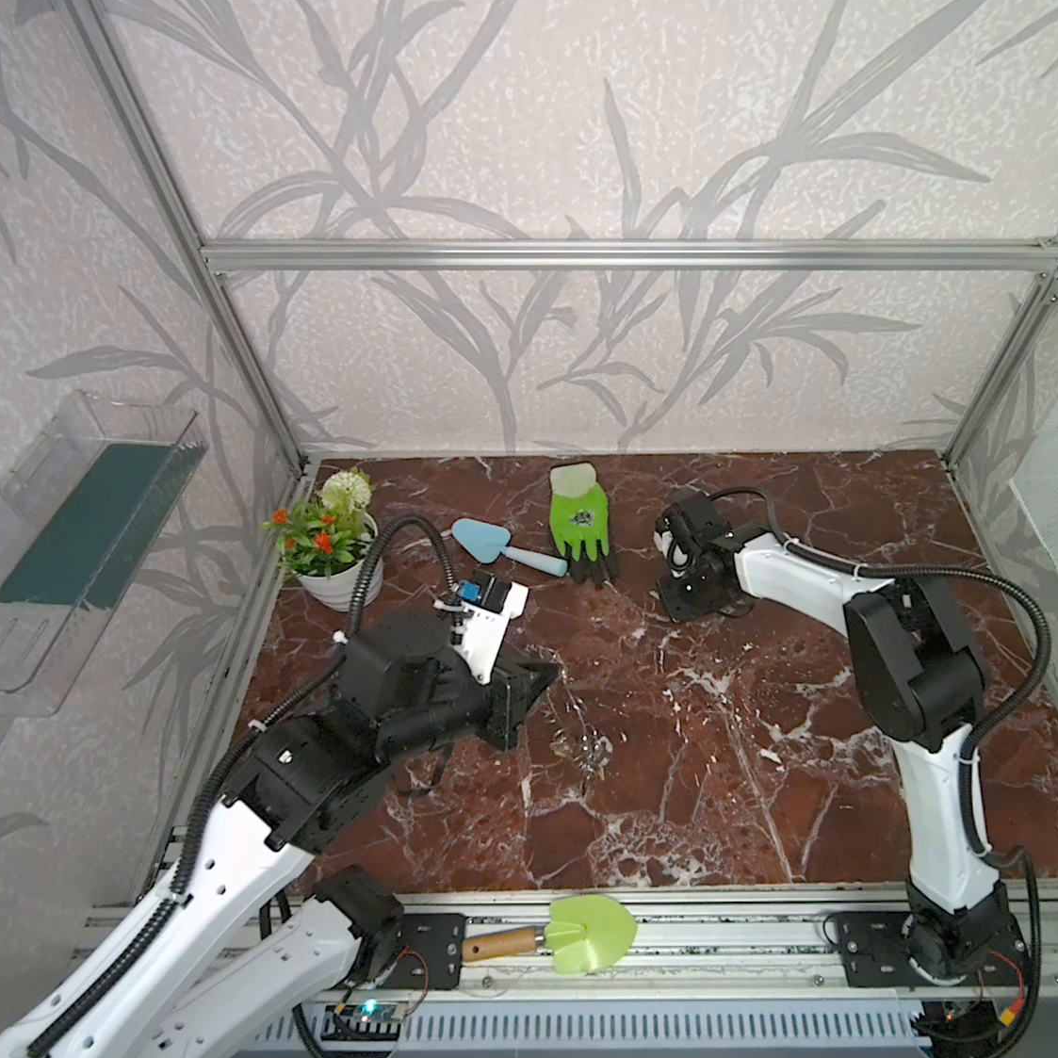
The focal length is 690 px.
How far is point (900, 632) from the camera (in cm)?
56.7
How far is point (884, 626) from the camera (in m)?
0.566
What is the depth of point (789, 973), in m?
0.738
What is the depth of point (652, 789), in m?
0.864
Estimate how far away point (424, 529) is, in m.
0.568
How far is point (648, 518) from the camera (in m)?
1.144
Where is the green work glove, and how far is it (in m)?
(579, 508), 1.146 m
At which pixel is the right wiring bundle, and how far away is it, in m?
(984, 1027), 0.707 m
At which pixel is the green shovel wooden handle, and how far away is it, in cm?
(593, 935), 75.7 cm
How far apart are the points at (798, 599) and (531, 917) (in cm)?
46.9
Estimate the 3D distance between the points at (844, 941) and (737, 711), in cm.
28.0
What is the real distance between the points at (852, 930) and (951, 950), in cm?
12.3
